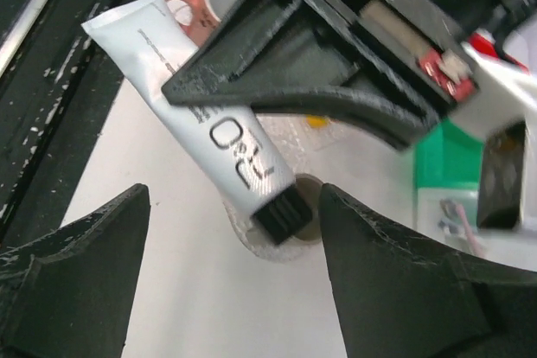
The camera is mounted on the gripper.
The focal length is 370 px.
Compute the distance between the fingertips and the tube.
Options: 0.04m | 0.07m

0.04m

